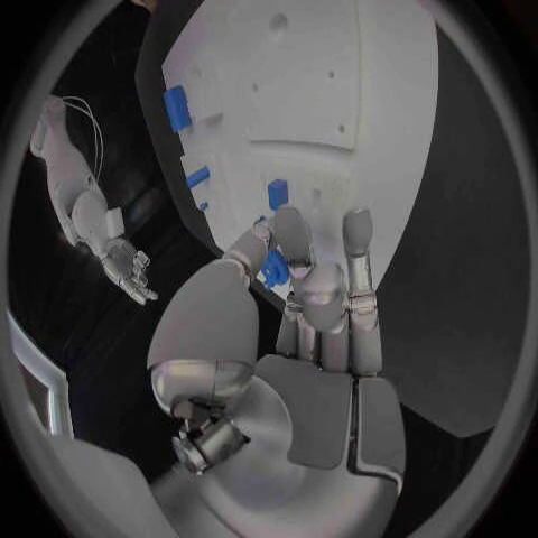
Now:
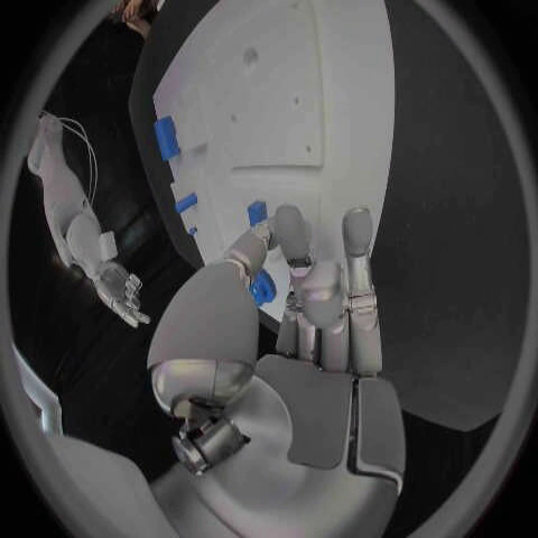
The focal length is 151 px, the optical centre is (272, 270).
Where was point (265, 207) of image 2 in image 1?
[286, 187]
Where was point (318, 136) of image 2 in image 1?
[354, 116]
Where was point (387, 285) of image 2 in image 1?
[407, 283]
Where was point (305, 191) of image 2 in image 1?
[334, 174]
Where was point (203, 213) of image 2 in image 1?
[216, 188]
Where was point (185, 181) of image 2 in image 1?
[197, 153]
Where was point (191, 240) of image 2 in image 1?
[201, 216]
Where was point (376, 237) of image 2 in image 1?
[403, 232]
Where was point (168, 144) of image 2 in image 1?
[179, 114]
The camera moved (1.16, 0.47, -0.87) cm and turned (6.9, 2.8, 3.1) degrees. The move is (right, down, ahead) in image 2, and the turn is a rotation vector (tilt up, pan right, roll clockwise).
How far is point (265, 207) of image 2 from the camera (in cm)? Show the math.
In image 1: (286, 187)
Lens distortion: too large to triangulate
Depth ~ 15.0 cm
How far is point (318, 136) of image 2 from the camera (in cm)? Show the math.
In image 1: (354, 116)
Lens distortion: too large to triangulate
Depth ~ 8.8 cm
